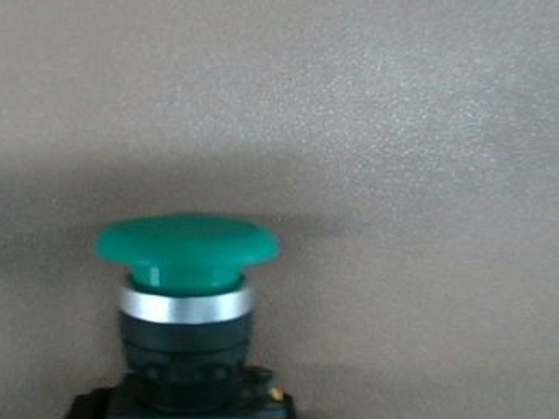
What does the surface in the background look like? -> It is a plain, greyish-brown surface with a fine texture and a slight sheen toward the upper right.
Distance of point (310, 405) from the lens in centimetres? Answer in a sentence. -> The camera is separated from point (310, 405) by 15.9 centimetres.
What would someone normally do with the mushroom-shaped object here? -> Press it to operate a machine.
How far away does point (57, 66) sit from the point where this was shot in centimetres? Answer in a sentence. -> The range from the camera to point (57, 66) is 14.9 centimetres.
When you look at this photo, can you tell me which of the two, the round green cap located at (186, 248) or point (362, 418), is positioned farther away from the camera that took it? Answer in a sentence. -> Ranking the round green cap located at (186, 248) and point (362, 418) by depth, the farther comes out as point (362, 418).
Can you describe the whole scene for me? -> A green mushroom-head push button with a silver ring and a black base sits at the lower left of the picture. Behind it is a plain greyish-brown surface with a soft shadow and a patch of shiny texture. The rest of the view is empty.
